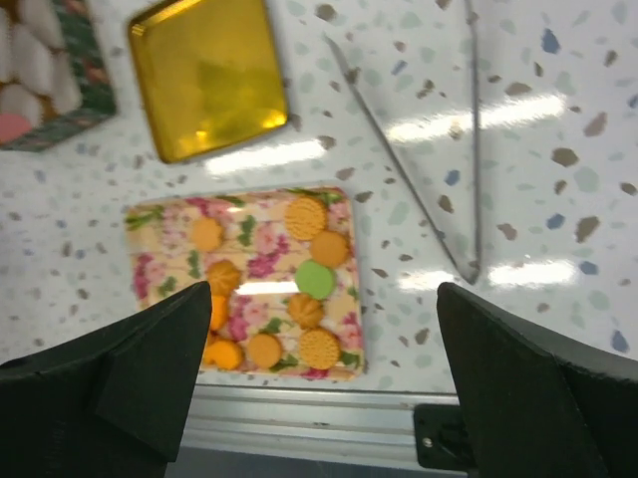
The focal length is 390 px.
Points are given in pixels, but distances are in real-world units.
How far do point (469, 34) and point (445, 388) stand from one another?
349 millimetres

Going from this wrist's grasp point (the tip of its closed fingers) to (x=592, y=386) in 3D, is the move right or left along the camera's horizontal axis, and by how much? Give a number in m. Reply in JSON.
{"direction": "right", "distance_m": 0.045}

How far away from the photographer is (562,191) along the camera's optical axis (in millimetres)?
350

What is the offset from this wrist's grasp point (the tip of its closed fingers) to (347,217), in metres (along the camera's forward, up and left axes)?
(0.263, 0.047, -0.023)

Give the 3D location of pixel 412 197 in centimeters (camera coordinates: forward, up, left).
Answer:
(39.2, 4.7, -8.5)

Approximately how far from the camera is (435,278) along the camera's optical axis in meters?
0.398

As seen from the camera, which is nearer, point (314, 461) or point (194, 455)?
point (314, 461)

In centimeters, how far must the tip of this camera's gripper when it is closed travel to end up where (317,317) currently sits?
28.4

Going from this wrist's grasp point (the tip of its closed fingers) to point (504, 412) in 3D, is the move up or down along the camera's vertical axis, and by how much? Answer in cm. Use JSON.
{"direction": "down", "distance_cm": 2.3}

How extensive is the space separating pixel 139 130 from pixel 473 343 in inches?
19.27

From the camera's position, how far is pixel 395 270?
1.343ft

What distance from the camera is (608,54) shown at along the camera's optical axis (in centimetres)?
32.4

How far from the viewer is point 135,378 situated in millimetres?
91

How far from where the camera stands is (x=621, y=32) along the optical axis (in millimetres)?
319

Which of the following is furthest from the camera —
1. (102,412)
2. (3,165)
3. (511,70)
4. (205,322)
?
(3,165)

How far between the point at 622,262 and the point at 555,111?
14.7cm

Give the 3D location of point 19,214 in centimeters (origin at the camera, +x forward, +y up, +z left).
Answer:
(57.0, 4.5, 45.3)

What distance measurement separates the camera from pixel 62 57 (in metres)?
0.464

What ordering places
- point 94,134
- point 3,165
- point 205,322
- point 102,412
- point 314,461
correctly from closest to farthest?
1. point 102,412
2. point 205,322
3. point 314,461
4. point 94,134
5. point 3,165

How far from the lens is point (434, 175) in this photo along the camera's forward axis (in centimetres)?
38.3

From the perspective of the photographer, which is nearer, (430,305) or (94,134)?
(430,305)

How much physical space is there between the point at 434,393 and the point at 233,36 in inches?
17.45

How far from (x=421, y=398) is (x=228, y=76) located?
0.412m

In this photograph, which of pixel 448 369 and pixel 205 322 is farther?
pixel 448 369

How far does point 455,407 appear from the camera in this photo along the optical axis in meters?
0.408

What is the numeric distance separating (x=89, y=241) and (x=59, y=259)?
6.8 centimetres

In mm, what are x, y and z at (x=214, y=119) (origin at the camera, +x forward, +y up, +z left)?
(446, 144, 128)
